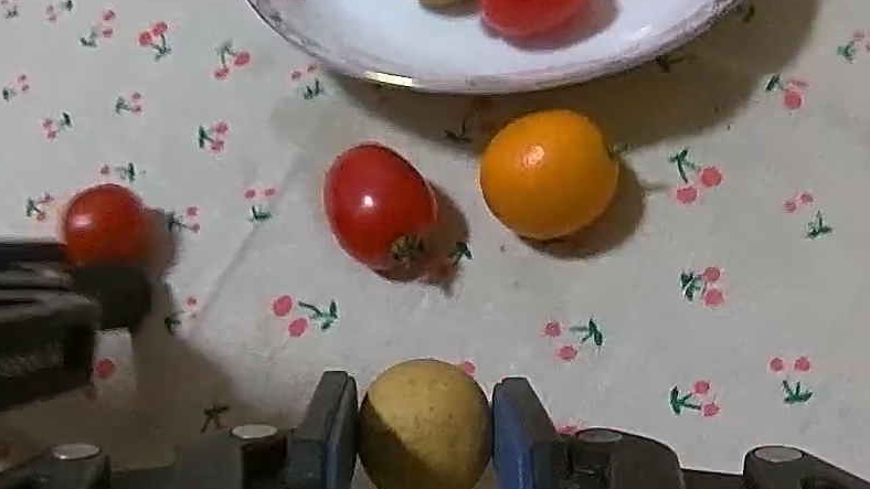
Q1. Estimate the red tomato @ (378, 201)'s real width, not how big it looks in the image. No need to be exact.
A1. About 3 centimetres, judging by the image.

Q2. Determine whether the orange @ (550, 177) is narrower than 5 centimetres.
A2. Yes

